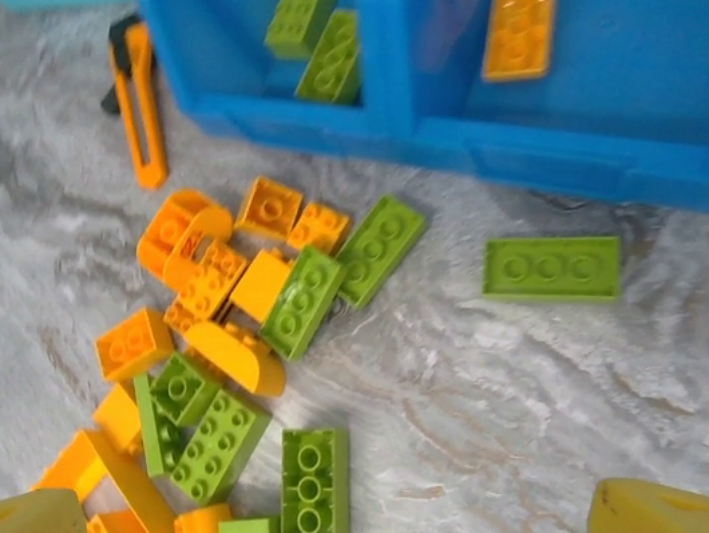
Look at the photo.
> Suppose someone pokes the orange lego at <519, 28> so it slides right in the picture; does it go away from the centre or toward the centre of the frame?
away from the centre
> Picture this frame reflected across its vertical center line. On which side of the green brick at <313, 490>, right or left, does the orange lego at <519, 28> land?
left
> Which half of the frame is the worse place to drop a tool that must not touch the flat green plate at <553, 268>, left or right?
right
